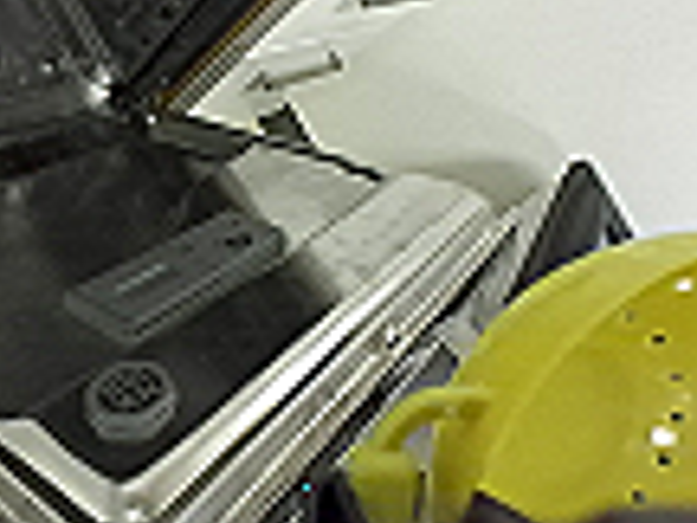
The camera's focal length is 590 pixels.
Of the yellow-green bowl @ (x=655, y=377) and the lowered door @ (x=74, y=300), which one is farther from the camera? lowered door
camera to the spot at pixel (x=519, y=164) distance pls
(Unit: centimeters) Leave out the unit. 117.5
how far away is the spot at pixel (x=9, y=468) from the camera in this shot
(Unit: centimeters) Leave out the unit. 31.1
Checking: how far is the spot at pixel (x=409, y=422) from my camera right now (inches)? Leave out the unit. 5.4
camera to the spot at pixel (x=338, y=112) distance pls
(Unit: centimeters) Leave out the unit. 133.6
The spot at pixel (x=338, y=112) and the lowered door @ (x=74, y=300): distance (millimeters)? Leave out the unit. 998
